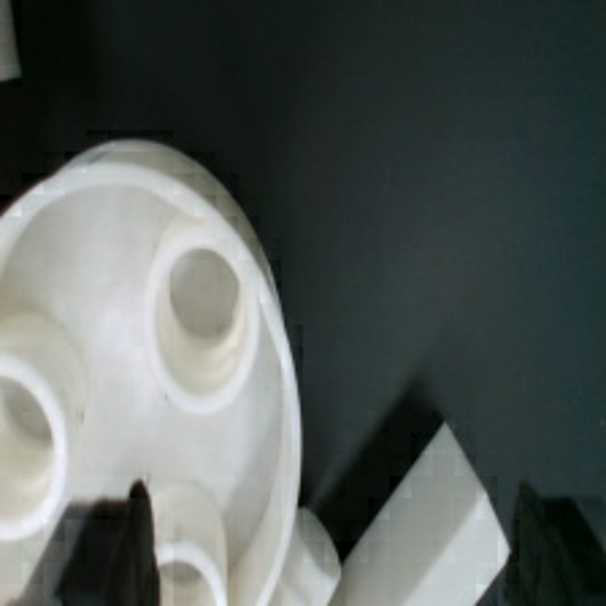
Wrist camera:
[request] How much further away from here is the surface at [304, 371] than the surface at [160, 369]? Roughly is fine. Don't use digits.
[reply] Four centimetres.
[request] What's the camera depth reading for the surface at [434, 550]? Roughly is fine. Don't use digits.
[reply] Fifteen centimetres.
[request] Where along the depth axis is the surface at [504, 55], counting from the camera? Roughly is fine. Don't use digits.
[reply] Fifteen centimetres.
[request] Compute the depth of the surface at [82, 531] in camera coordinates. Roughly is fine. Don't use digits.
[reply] Seven centimetres.
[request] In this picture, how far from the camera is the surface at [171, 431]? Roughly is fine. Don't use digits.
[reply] Fifteen centimetres.
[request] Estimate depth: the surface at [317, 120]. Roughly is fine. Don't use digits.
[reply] Fifteen centimetres.
